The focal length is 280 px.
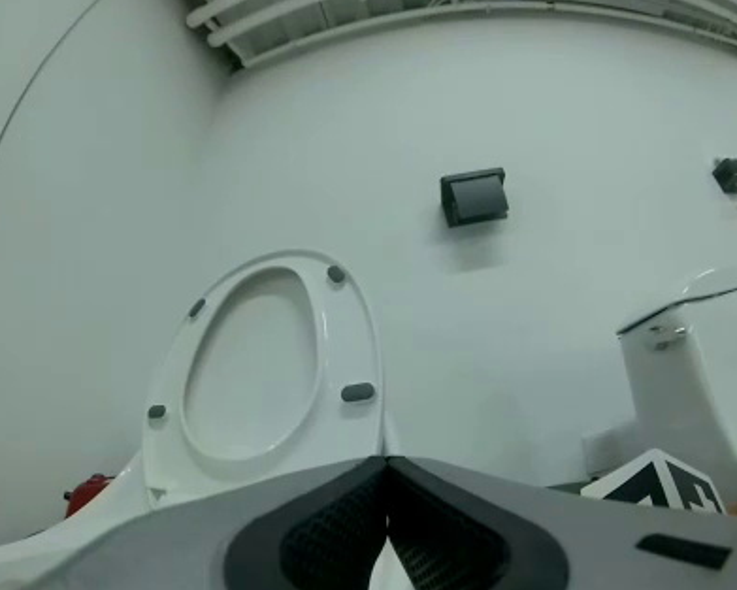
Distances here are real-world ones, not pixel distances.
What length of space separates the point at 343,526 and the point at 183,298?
1113 mm

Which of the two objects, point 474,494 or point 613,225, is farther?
point 613,225

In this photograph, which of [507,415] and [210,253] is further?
[210,253]

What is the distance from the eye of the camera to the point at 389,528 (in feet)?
0.286

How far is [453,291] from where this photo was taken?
72.3 cm

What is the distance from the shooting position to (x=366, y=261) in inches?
32.25

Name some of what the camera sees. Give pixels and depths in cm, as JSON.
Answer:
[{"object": "raised seat", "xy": [261, 376], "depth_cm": 39.6}]

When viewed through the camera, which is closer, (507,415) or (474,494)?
(474,494)

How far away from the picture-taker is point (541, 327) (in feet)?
2.071

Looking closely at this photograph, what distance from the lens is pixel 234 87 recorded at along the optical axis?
5.136ft

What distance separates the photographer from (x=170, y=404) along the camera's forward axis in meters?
0.364

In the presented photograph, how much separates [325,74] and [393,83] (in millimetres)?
440

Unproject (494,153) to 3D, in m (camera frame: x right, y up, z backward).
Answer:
(0.419, 0.486, -0.866)

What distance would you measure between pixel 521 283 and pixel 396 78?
112.1 centimetres

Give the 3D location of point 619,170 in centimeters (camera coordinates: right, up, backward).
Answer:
(84.5, 44.7, -73.9)

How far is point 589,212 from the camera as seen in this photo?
71.3 centimetres

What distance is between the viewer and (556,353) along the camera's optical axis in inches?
23.53

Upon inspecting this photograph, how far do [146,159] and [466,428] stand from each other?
1.456m
